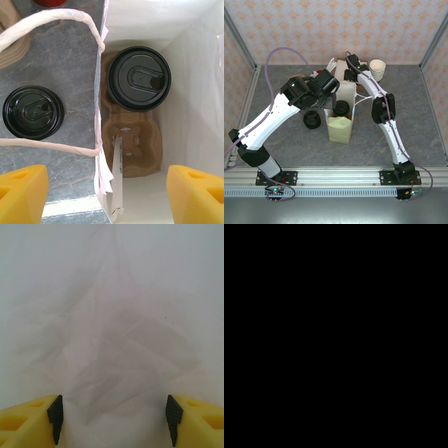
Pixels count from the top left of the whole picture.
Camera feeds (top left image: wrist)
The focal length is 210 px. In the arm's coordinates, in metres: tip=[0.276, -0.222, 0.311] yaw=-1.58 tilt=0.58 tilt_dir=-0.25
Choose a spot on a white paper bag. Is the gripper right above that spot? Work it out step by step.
White paper bag: at (191, 24)
Spot straight below the gripper: (98, 158)
Offset right in the picture ~ 0.126 m
Offset up in the picture ~ 0.140 m
Picture right, in the arm's axes = (cos(yaw), sin(yaw)) = (cos(-1.58), sin(-1.58)) = (-0.009, -1.000)
Picture up, in the arm's axes = (-sin(yaw), cos(yaw)) = (1.000, -0.009)
Move = offset right * picture right + offset up * picture up = 0.126 * (-0.009, -1.000) + 0.140 * (1.000, -0.009) = (0.139, -0.127) m
Target = tip + move = (0.276, -0.222) + (0.139, -0.127) = (0.415, -0.349) m
Distance to move = sqrt(0.139**2 + (-0.127)**2) = 0.188 m
Lined up (within 0.02 m)? 0.188 >= 0.02, so no
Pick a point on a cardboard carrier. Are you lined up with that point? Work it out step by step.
Cardboard carrier: at (132, 142)
Spot straight below the gripper: (98, 158)
Offset right in the picture ~ 0.089 m
Offset up in the picture ~ -0.018 m, after correcting for the viewing angle (in raw pixels, the point is above the landing spot)
Picture right, in the arm's axes = (cos(yaw), sin(yaw)) = (cos(-1.58), sin(-1.58)) = (-0.009, -1.000)
Picture up, in the arm's axes = (-sin(yaw), cos(yaw)) = (1.000, -0.009)
Move = offset right * picture right + offset up * picture up = 0.089 * (-0.009, -1.000) + (-0.018) * (1.000, -0.009) = (-0.019, -0.089) m
Target = tip + move = (0.276, -0.222) + (-0.019, -0.089) = (0.257, -0.311) m
Distance to move = sqrt((-0.019)**2 + (-0.089)**2) = 0.091 m
Lined up (within 0.02 m)? 0.091 >= 0.02, so no
